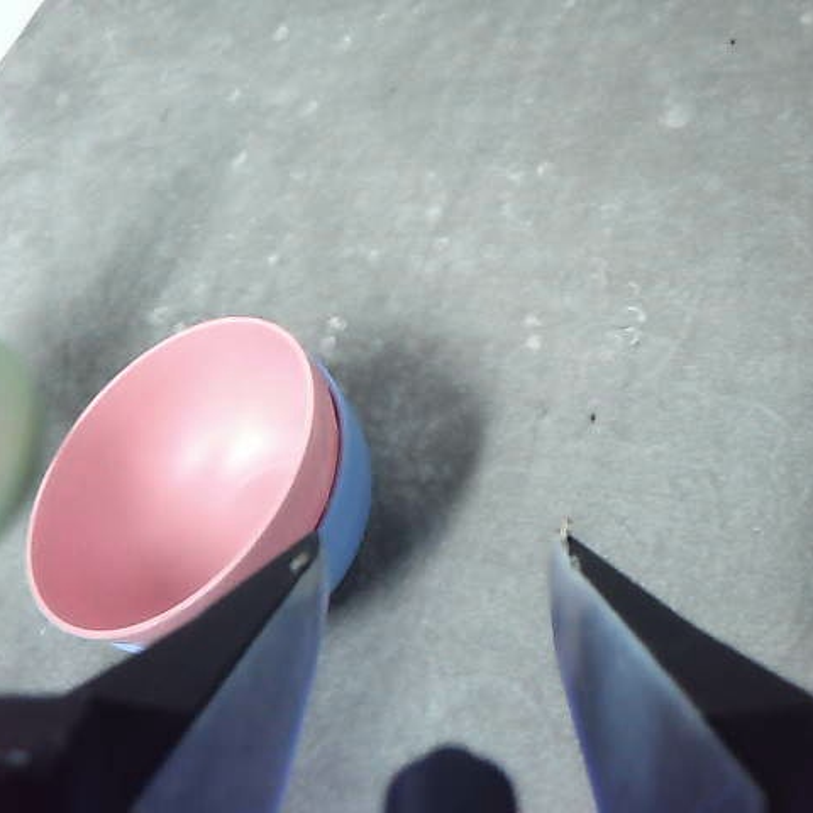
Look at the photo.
Query: Tell me whether the jaws would still fall short of the blue bowl @ x=341, y=532 once pushed 100mm along their axis. Yes or no?
Result: Yes.
Query: The blue bowl @ x=341, y=532 sits on which side of the fingers, left or right?
Result: Should be left.
